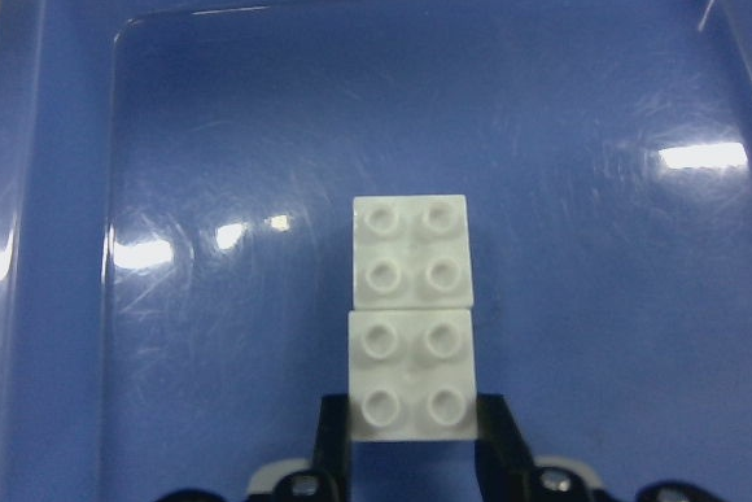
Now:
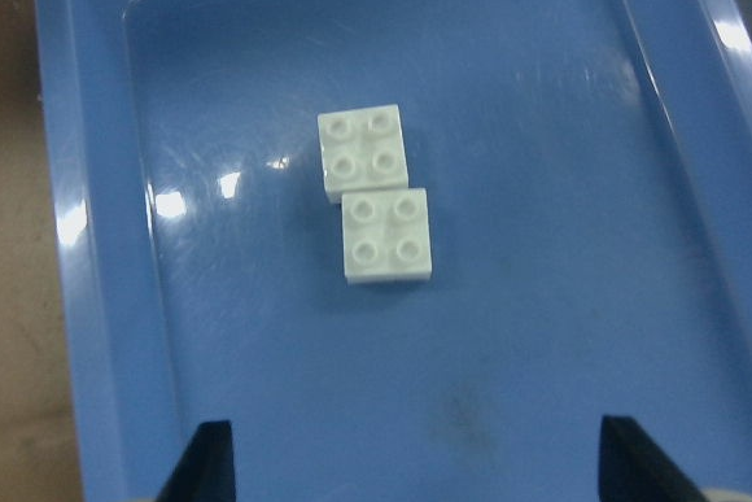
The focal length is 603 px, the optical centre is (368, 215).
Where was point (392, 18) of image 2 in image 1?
[457, 80]
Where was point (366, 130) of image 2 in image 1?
[419, 226]
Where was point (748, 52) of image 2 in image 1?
out of view
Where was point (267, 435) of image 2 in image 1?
out of view
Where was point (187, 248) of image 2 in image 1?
[149, 360]
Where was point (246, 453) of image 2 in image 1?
out of view
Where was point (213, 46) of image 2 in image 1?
[223, 89]
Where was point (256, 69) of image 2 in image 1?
[275, 125]
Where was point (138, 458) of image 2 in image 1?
out of view
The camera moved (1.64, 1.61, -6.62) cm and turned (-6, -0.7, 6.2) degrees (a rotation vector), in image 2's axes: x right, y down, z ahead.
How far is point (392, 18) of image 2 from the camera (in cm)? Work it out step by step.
Match in image 1: (457, 80)
Lens distortion: small
Corrected for the turn = (457, 80) rotated by (6, 0.7, -6.2) degrees = (448, 2)
Parallax in x = 448 − 392 = 56 px
Pixels from centre = 448 − 368 = 80 px
Depth = (focal length × move right − pixels from centre × move ahead) / parallax = (603 × 1.64 − 80 × (-6.62)) / 56 = (988.92 − (-529.6)) / 56 = 1518.52 / 56 = 27.1 cm
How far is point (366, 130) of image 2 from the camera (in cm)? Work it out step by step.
Match in image 1: (419, 226)
Lens distortion: small
Corrected for the turn = (419, 226) rotated by (6, 0.7, -6.2) degrees = (424, 157)
Parallax in x = 424 − 366 = 58 px
Pixels from centre = 424 − 368 = 56 px
Depth = (focal length × move right − pixels from centre × move ahead) / parallax = (603 × 1.64 − 56 × (-6.62)) / 58 = (988.92 − (-370.72)) / 58 = 1359.64 / 58 = 23.4 cm
